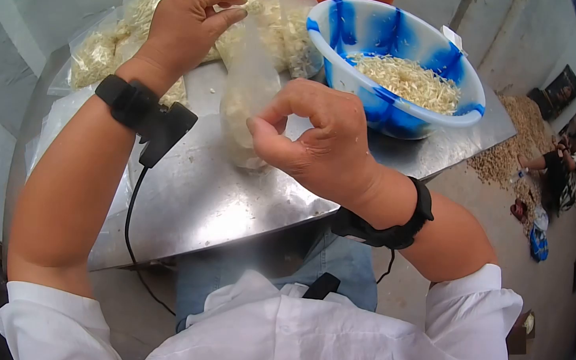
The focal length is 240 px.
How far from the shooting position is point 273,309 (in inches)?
9.97

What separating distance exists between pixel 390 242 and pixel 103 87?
0.29m

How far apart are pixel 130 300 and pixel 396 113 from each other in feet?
3.89

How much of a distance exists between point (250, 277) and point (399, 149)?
0.38m

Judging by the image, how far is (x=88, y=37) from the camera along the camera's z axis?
1.206 ft

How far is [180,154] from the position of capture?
0.36 meters

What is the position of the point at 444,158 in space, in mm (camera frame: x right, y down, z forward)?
(323, -42, 422)

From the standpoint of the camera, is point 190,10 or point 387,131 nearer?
point 190,10

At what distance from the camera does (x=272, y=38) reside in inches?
16.69

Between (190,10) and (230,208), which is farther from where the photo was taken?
(230,208)

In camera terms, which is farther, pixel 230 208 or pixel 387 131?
pixel 387 131

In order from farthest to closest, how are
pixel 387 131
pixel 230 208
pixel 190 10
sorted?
pixel 387 131 > pixel 230 208 > pixel 190 10

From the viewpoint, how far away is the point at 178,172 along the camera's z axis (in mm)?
350

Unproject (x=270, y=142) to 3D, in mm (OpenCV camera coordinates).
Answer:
(-12, -26, 165)

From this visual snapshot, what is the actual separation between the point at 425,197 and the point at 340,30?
17.43 inches

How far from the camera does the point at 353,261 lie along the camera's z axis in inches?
18.87

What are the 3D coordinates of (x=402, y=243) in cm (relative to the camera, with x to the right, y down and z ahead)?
(10.9, 5.8, 20.5)

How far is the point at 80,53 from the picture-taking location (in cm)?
35.4

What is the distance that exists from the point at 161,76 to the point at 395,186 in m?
0.21

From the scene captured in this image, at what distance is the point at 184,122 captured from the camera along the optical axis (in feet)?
0.71

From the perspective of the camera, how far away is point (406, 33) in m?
0.47

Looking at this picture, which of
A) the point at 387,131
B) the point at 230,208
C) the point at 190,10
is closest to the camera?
the point at 190,10

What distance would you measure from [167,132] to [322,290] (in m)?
0.33
